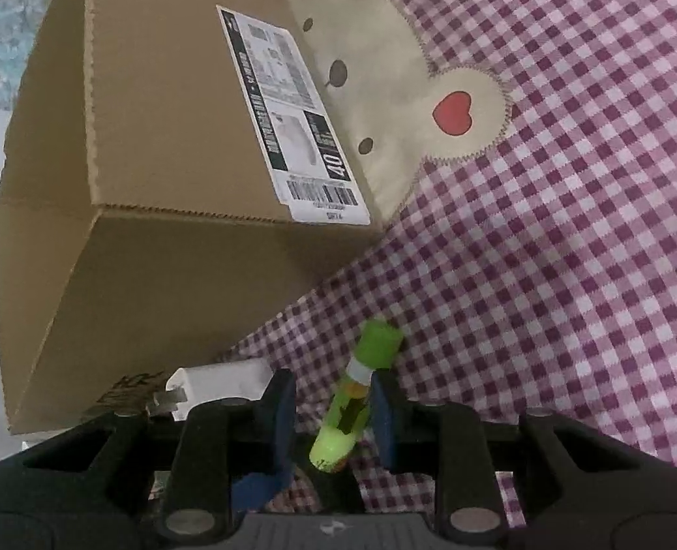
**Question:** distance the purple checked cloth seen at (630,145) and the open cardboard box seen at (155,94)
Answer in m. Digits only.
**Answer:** 0.155

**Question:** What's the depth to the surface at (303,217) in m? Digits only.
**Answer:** 0.165

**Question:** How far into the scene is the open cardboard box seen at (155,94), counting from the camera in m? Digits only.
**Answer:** 0.142

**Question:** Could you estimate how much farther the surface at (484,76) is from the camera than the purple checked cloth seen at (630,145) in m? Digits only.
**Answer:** 0.036

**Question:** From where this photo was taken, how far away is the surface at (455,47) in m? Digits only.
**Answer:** 0.177

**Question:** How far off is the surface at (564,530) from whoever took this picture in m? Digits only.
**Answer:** 0.051

